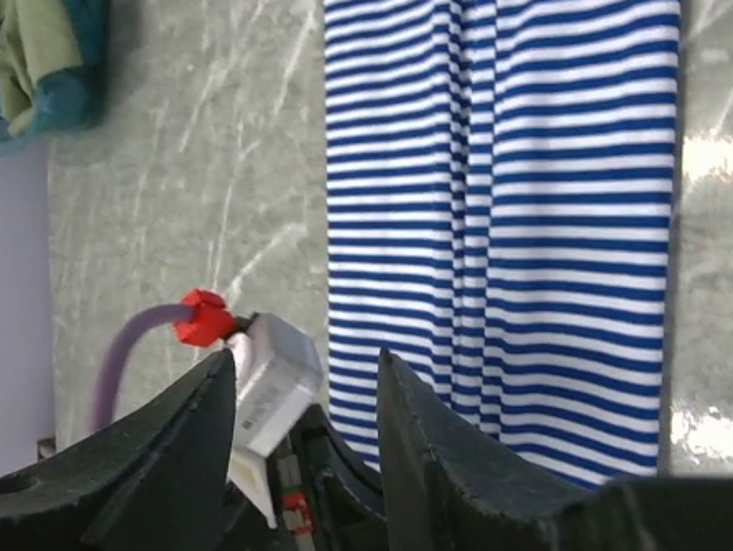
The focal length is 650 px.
how far past the surface at column 600, row 339 is the surface at column 74, row 157, depth-wise
Report lengths in mm. No need to be exact. Spell it out. Three hundred ninety-six millimetres.
Of the surface at column 525, row 229 and the surface at column 109, row 74, is the latter farther from the camera? Yes.
So how far away from us is the surface at column 132, row 160 in this picture? Report lengths in mm. No need to be exact. Spell it out. Five hundred eighty-four millimetres.
How far from the camera would you say the surface at column 140, row 290 is? Report lengths in mm. No need to be exact. Spell it out. Five hundred eighty-seven millimetres.
Find out if the surface at column 28, row 319 is farther than 400 millimetres from the camera Yes.
